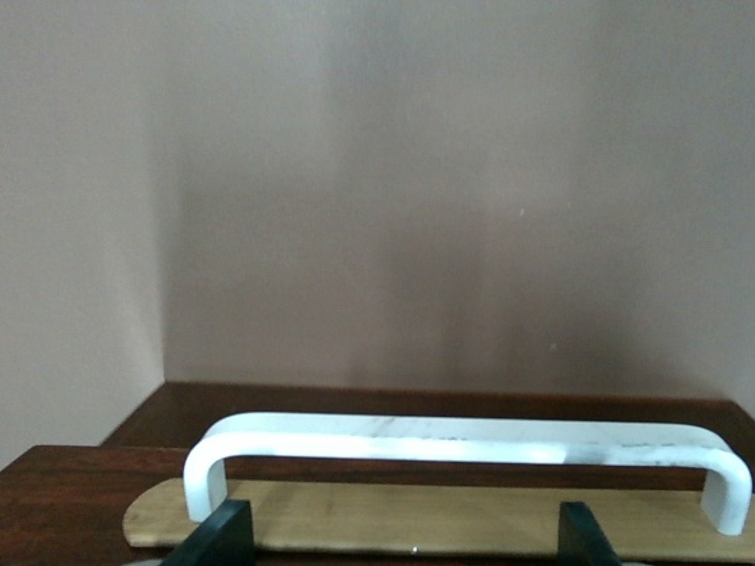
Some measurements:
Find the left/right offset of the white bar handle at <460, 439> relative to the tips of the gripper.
1.7 cm right
